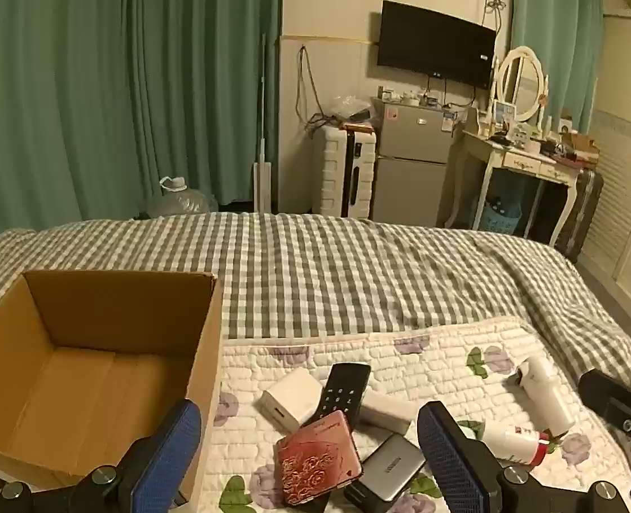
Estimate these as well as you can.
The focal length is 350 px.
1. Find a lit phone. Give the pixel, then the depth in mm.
I can't see the lit phone here.
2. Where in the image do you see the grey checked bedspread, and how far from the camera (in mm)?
x=349, y=267, 466 mm
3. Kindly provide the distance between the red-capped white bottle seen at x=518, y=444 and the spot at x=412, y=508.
125 mm
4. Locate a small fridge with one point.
x=413, y=165
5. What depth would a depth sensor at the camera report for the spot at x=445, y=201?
2196 mm
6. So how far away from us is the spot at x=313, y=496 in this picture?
225 mm
